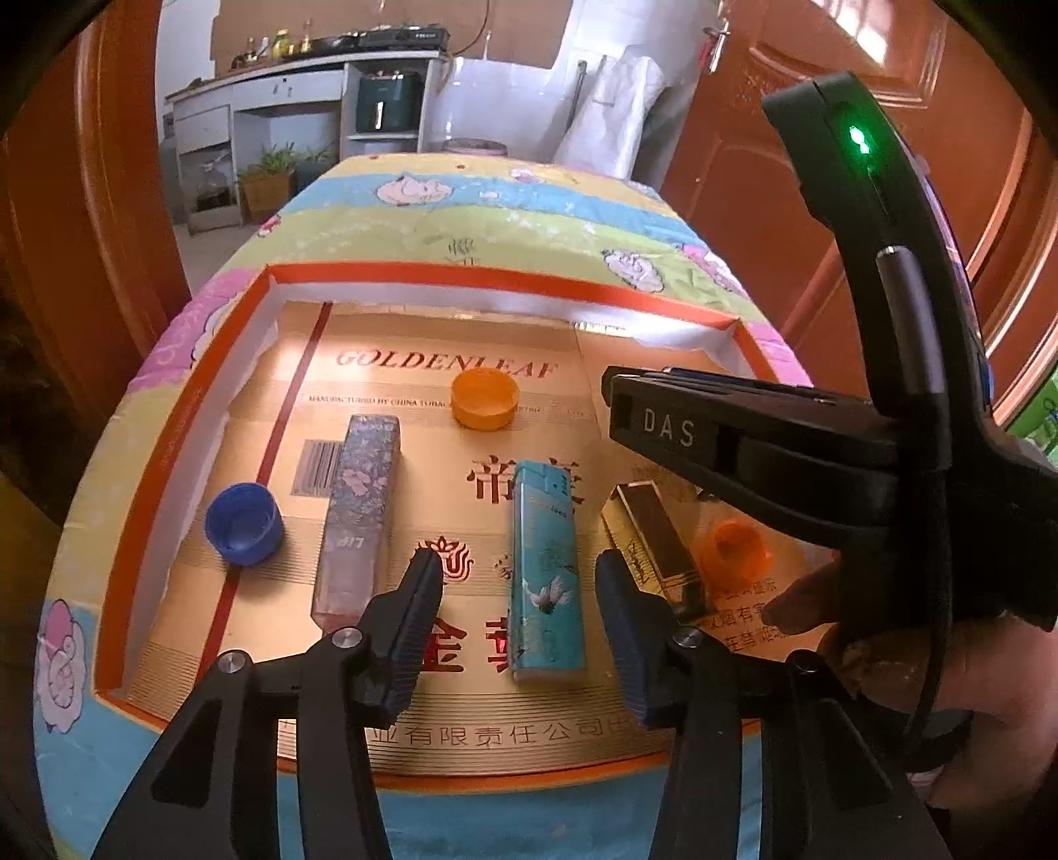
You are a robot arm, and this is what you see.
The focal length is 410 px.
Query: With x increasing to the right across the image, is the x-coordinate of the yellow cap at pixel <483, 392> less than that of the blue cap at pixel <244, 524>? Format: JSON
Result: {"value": "no"}
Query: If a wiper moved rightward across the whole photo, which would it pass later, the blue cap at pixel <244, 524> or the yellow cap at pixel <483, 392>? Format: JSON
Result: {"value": "the yellow cap"}
